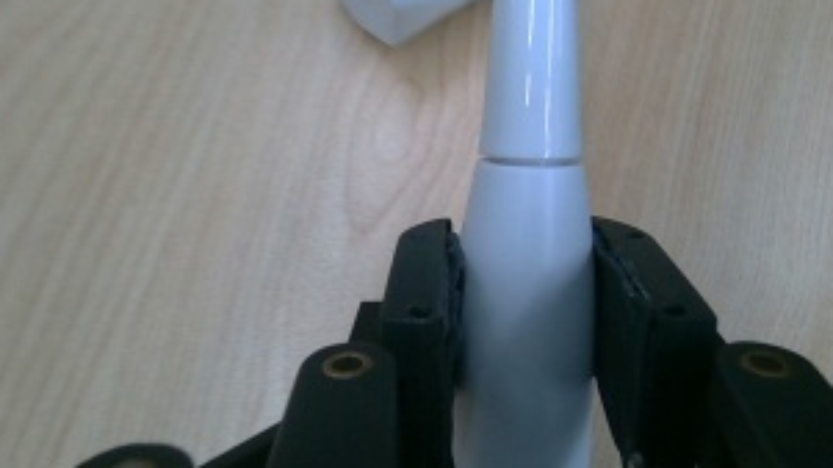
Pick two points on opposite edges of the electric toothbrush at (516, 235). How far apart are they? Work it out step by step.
Physical span ≈ 2.0 cm
Opposite edges: (463, 232), (590, 240)
Span in the image = √((590 − 463)² + (240 − 232)²) = 127 px
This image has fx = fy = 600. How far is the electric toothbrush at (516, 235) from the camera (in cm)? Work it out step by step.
Depth = focal length × physical span ÷ span in the image = 600 × 2.0 ÷ 127 = 9.4 cm
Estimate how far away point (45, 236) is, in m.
0.154
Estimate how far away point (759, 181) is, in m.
0.165
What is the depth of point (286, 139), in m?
0.161
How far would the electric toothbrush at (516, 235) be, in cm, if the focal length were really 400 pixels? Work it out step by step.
Depth = focal length × physical span ÷ span in the image = 400 × 2.0 ÷ 127 = 6.3 cm
